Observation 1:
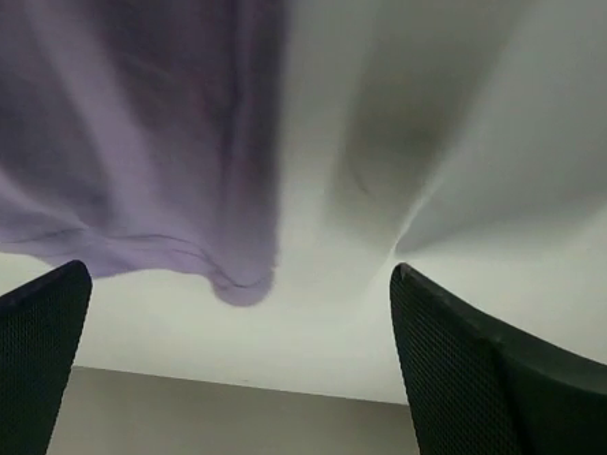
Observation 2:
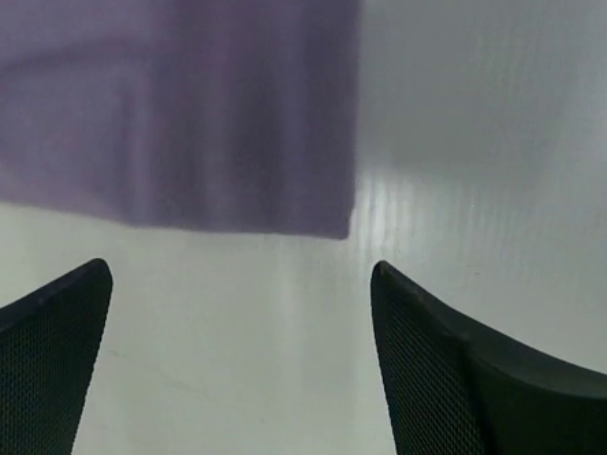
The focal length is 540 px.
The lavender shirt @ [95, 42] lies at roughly 17.8 cm from the camera.
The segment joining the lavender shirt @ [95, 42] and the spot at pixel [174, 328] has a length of 12.3 cm.
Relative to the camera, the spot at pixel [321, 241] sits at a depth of 19.9 cm.
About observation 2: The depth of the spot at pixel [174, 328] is 23.4 cm.
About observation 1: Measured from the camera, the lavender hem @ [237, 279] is 18.4 cm away.
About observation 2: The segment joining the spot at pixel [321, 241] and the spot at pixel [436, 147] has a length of 5.3 cm.
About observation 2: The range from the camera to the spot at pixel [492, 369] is 8.1 cm.
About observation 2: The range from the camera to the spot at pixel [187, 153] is 19.2 cm.
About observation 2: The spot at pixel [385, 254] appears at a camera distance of 19.6 cm.
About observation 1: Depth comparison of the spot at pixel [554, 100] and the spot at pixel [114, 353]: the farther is the spot at pixel [114, 353].
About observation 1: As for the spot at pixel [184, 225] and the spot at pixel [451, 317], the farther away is the spot at pixel [184, 225].
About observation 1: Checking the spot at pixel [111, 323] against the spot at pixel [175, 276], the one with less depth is the spot at pixel [175, 276].
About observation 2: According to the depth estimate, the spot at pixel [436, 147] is 17.5 cm from the camera.
